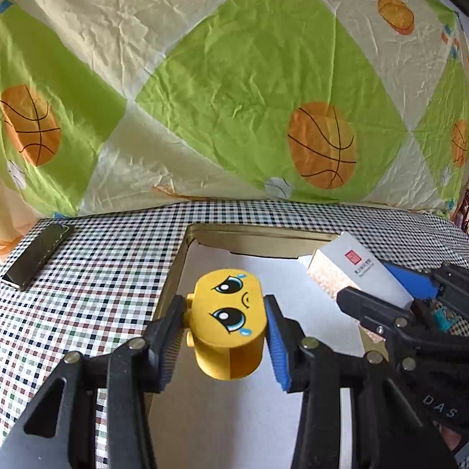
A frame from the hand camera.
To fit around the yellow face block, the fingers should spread 0.04 m.
